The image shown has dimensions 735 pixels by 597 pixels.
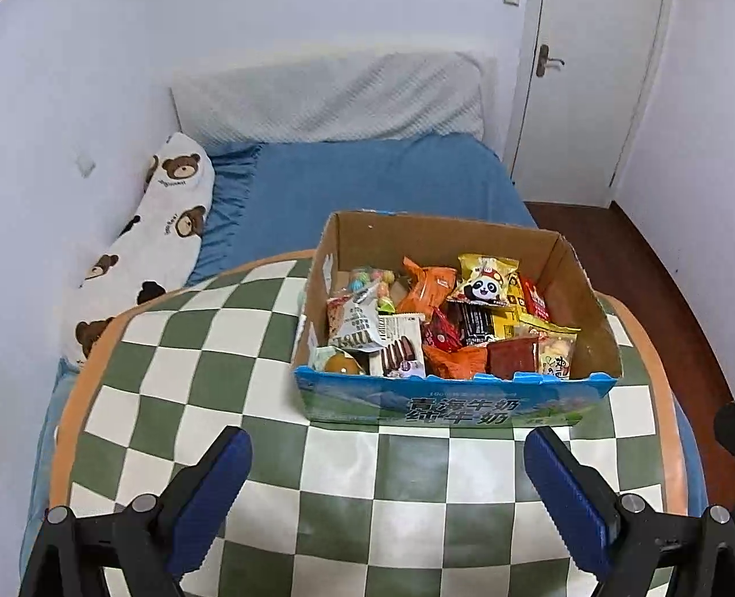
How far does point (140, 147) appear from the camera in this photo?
1.226 metres

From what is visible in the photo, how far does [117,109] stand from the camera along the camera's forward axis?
101.9cm

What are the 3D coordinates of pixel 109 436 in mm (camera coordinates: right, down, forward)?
(-351, 177, 354)

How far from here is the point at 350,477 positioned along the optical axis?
35.5 centimetres

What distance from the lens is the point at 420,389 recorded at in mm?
318

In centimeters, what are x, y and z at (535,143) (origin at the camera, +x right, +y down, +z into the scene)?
(98.5, -94.5, 179.6)

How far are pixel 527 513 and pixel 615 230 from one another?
92.38 inches

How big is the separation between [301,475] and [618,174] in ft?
8.650

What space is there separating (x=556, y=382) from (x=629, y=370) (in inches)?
10.01

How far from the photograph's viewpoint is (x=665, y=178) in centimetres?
149.0

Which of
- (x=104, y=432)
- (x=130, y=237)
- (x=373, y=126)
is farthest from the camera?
(x=373, y=126)

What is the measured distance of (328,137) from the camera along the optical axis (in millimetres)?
1642

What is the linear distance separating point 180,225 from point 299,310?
96.7 cm

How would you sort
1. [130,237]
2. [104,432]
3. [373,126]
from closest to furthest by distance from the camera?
1. [104,432]
2. [130,237]
3. [373,126]

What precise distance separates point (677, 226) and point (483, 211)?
1.444m

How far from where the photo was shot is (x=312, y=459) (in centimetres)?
36.4

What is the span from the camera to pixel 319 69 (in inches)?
55.32

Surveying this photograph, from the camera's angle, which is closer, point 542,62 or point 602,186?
point 542,62

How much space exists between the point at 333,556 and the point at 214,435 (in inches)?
7.77

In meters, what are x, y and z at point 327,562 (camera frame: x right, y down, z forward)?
(-0.046, 0.281, 0.300)

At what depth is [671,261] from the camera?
61.51 inches

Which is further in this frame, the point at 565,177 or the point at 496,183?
the point at 565,177

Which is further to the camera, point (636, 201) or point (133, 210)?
point (636, 201)
